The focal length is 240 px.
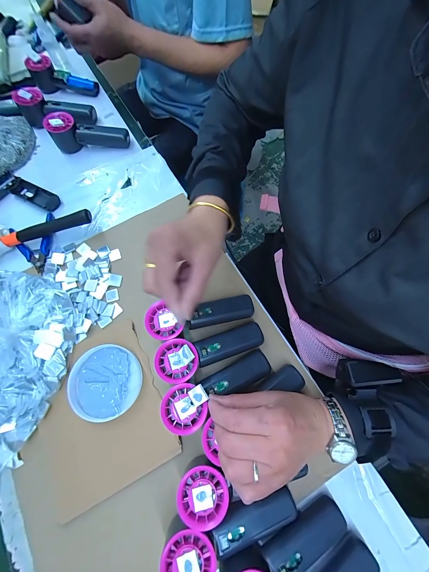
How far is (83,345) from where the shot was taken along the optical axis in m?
0.37

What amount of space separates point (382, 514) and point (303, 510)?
104mm

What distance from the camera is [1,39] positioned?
2.059 ft

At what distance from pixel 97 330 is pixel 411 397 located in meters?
0.43

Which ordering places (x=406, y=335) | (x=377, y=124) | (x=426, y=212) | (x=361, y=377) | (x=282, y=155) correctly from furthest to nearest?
(x=282, y=155)
(x=361, y=377)
(x=406, y=335)
(x=377, y=124)
(x=426, y=212)

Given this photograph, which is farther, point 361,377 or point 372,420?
point 361,377

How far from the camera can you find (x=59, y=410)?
13.34 inches

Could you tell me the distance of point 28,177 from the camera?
48.1 centimetres

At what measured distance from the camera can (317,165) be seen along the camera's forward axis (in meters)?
0.23

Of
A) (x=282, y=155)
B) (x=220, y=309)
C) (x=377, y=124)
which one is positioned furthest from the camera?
(x=282, y=155)

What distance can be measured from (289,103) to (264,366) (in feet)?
1.01

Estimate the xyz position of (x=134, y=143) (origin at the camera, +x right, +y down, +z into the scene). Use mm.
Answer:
(-178, -317, 526)

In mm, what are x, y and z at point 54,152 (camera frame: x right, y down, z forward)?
(-351, -293, 520)

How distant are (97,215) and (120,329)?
0.778 feet

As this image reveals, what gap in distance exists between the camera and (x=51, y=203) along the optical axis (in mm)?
455

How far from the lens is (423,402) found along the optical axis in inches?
10.57

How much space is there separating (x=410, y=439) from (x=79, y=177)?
0.68m

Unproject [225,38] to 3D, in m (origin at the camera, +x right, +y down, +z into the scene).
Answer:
(0.025, -0.539, 0.515)

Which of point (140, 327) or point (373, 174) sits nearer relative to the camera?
point (373, 174)

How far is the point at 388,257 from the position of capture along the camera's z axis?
195 millimetres

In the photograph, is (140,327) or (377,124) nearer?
(377,124)

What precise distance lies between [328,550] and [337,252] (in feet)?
1.09

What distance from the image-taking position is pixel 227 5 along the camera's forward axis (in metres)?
0.48
